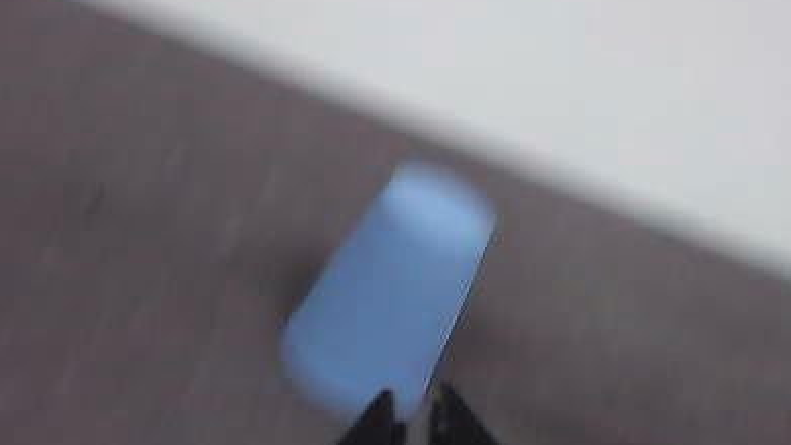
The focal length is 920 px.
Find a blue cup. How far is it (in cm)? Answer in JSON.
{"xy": [370, 331], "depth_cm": 44.6}
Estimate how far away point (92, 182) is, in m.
0.56
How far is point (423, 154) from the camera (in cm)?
79.1
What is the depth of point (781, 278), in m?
0.89
